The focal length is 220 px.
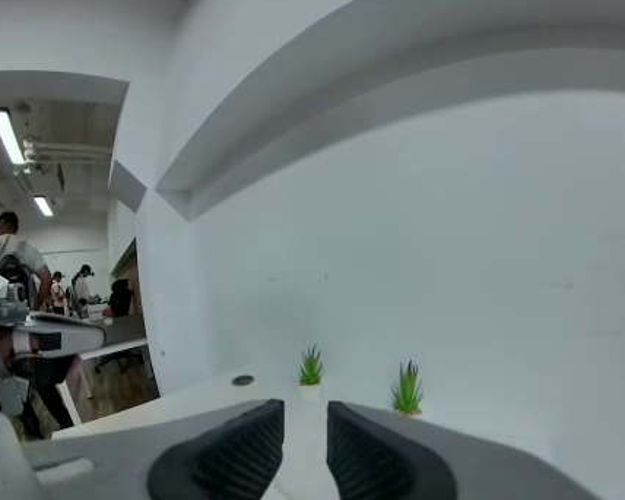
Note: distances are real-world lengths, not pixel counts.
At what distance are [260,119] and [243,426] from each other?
2.296ft

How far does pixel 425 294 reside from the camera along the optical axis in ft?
1.158

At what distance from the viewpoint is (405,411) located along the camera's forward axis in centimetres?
30.6

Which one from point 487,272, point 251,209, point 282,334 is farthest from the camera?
point 251,209

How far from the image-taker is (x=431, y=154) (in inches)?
14.20

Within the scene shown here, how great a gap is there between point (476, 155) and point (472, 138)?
0.108ft

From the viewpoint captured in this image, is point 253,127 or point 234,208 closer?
point 253,127

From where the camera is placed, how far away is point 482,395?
10.51 inches

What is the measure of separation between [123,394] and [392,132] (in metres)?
2.805

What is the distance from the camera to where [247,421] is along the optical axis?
6.8cm

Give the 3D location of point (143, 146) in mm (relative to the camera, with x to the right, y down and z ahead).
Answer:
(-770, -514, 861)

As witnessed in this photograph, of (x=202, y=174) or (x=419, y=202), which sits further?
(x=202, y=174)

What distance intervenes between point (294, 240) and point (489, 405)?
53.6cm

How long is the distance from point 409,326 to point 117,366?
11.826 feet

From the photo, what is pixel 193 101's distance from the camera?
623 mm

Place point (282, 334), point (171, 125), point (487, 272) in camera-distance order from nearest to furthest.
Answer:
point (487, 272) → point (282, 334) → point (171, 125)

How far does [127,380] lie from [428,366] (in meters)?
2.981

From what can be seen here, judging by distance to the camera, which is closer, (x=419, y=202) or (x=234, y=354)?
(x=419, y=202)

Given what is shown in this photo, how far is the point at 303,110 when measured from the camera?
21.71 inches

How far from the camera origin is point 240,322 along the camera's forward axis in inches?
27.54

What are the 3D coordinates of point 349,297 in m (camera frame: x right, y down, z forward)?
(0.078, 0.097, 0.447)

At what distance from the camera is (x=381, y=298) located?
0.403 meters

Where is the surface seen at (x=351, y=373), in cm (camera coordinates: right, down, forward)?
(8.7, 26.7, 42.9)
